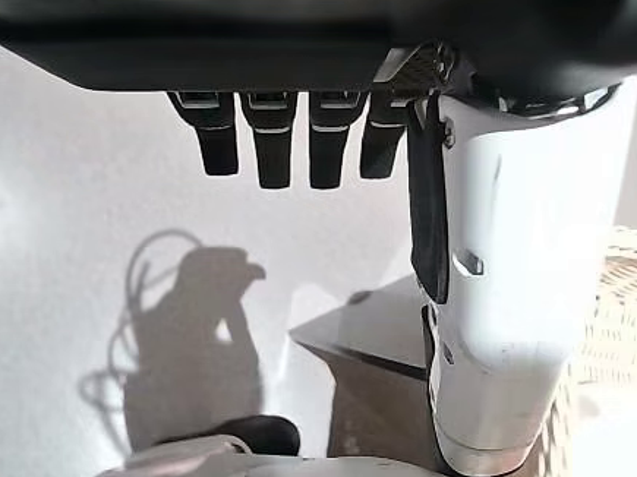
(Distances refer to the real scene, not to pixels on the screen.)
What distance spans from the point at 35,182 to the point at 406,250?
1.646 feet

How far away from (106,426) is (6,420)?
106mm

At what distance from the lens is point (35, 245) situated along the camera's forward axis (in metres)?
0.569

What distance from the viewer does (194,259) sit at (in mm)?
618

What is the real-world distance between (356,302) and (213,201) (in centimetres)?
24.1

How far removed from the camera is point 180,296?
0.605 m

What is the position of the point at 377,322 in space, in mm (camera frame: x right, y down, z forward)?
(80, 115, 660)

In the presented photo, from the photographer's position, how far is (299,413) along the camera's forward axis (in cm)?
61.7

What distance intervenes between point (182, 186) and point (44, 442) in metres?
0.338

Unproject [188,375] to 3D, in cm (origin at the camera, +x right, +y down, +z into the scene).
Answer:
(-16.1, 16.8, 58.9)

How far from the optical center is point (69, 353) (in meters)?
0.557

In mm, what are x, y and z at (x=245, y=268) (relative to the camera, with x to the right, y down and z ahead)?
(-98, 39, 634)

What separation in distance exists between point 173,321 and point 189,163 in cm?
21.2

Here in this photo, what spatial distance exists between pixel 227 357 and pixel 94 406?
0.526 feet

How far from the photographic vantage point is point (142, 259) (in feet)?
1.971

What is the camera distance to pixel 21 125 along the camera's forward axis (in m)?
0.593

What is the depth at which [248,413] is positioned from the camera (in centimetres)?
60.1

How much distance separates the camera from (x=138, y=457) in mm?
538
